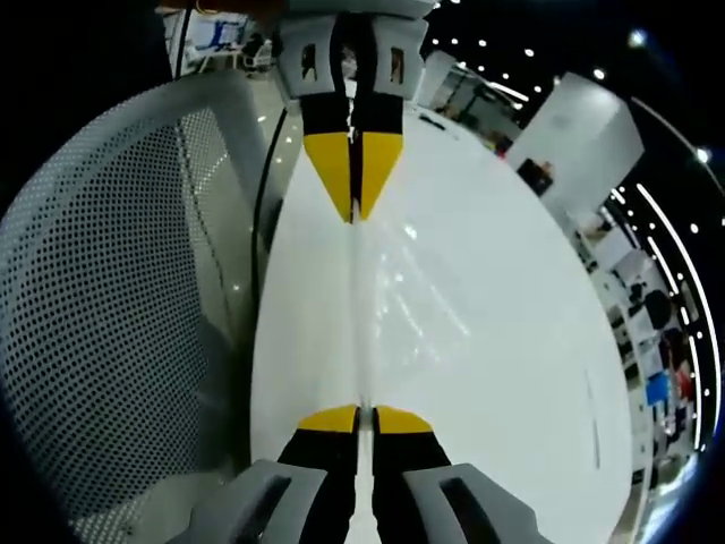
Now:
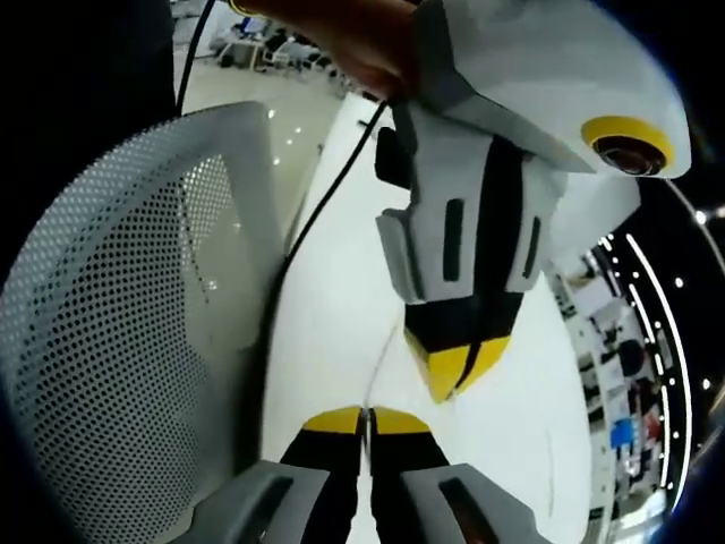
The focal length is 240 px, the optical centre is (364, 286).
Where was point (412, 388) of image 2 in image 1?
[423, 305]
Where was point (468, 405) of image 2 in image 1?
[490, 329]
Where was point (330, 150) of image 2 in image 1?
hidden
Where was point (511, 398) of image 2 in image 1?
[539, 329]
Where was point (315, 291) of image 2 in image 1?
[312, 220]
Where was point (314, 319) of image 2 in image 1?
[312, 241]
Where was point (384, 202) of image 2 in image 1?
hidden
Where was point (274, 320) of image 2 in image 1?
[272, 244]
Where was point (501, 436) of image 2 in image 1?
[534, 369]
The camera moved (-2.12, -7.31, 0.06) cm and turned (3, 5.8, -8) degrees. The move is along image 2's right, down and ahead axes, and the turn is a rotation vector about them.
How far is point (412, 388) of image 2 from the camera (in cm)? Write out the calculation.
In image 1: (423, 305)
Lens distortion: too large to triangulate
Depth by eye ≈ 24.4 cm
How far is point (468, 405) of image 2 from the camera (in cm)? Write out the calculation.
In image 1: (490, 329)
Lens distortion: too large to triangulate
Depth by eye ≈ 27.1 cm
